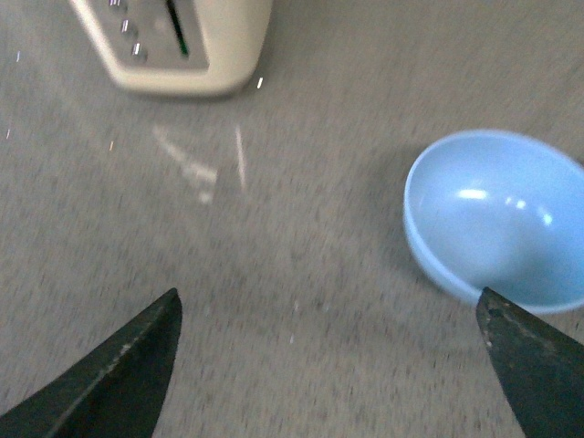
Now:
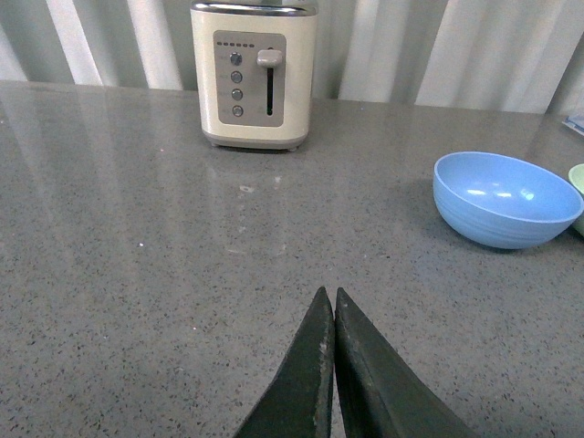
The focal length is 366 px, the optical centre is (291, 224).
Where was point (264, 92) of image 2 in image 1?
[169, 26]
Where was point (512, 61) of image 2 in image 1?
out of view
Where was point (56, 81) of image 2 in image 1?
out of view
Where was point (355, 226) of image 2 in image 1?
[294, 248]
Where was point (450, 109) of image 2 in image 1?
out of view
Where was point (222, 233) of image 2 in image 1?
[119, 266]
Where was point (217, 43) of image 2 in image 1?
out of view
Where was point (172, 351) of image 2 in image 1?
out of view
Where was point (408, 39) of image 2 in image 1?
out of view
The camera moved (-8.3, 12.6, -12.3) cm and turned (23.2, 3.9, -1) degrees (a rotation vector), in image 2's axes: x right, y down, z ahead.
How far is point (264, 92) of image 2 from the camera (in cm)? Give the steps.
Same point in image 1: (169, 26)
Lens distortion: small
With the camera's turn undone = (169, 26) rotated by (-23.2, -3.9, 1) degrees = (159, 186)
Disparity in x = 159 - 264 = -105 px
Pixels from centre = 159 - 291 = -132 px
Depth = (focal length * move right - pixels from centre * move ahead) / disparity = (366 * (-8.3) - (-132) * (-12.3)) / (-105) = (-3037.8 - 1623.6) / (-105) = -4661.4 / (-105) = 44.4 cm
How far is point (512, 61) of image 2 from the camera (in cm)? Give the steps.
Same point in image 1: out of view, so can't triangulate
Depth: about 69.8 cm
